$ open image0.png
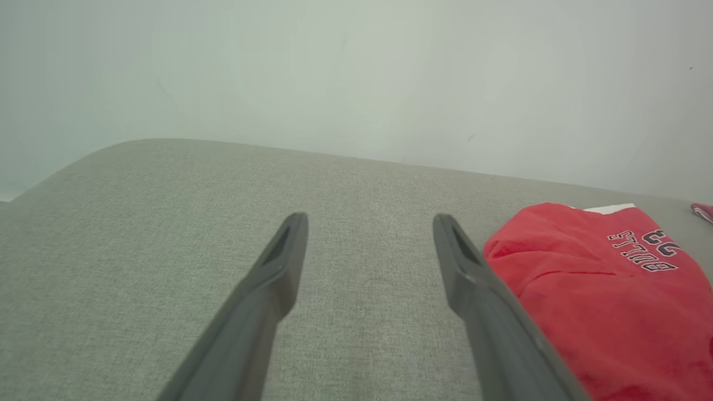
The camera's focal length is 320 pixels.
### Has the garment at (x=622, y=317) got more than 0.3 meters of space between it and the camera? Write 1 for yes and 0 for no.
0

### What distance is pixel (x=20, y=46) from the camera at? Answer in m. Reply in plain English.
It's 0.532 meters away.

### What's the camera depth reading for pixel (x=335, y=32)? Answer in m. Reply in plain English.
About 0.540 meters from the camera.

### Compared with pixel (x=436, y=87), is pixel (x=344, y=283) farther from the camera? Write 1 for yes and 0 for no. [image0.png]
0

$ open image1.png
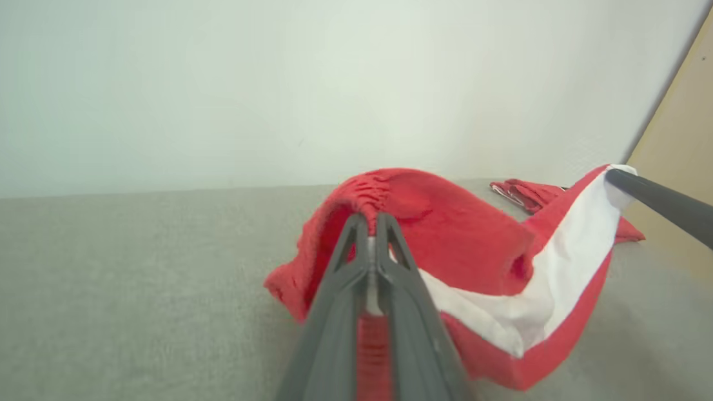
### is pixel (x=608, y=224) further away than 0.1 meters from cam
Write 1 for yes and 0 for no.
1

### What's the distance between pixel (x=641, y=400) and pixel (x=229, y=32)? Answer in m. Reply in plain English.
The distance is about 0.645 meters.

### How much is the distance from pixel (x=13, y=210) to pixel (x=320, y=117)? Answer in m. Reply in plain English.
My estimate is 0.448 meters.

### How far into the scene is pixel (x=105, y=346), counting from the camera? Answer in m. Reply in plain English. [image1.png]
It's 0.183 meters away.

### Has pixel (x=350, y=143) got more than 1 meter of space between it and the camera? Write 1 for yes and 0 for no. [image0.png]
0

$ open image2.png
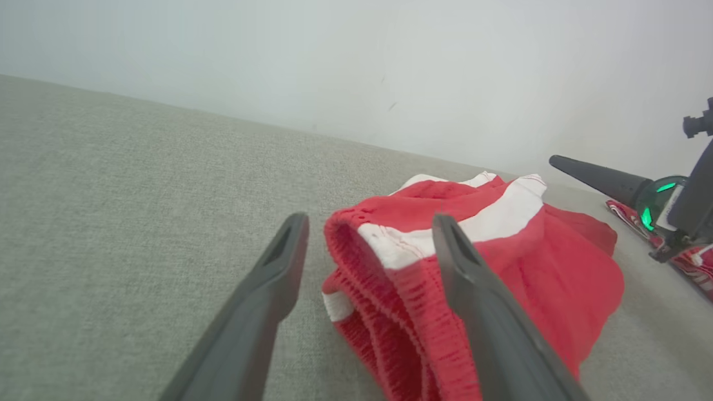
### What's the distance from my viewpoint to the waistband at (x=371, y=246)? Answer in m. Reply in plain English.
It's about 0.119 meters away.

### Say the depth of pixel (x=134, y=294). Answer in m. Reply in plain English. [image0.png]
About 0.209 meters.

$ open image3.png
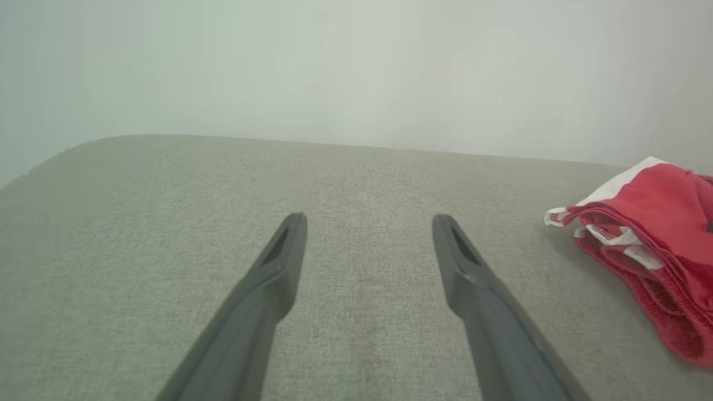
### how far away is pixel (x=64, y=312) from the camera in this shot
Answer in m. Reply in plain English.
Estimated at 0.180 meters.

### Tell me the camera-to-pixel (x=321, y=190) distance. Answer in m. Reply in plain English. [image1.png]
About 0.439 meters from the camera.

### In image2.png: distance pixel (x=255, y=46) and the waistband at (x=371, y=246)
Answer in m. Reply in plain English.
It comes to 0.425 meters.

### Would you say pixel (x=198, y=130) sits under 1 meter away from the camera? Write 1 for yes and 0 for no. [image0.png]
1

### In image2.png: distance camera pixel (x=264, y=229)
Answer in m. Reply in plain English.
0.191 meters from the camera.

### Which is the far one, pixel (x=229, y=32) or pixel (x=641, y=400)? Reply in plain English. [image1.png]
Pixel (x=229, y=32) is further.

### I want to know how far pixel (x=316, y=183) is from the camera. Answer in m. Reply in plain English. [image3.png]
I'd say 0.315 meters.

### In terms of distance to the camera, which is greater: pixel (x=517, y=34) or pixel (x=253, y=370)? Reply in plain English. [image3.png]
Pixel (x=517, y=34), I'd say.

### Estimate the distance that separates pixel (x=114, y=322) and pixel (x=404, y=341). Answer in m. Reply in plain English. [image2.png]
Best guess: 0.122 meters.

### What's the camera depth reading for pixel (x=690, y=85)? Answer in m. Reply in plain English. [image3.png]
Depth: 0.592 meters.

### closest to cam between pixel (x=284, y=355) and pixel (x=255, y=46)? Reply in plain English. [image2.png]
The nearer one is pixel (x=284, y=355).

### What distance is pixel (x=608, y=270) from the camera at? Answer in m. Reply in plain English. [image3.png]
Depth: 0.245 meters.

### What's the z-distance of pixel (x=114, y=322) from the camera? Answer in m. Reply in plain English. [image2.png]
Approximately 0.126 meters.

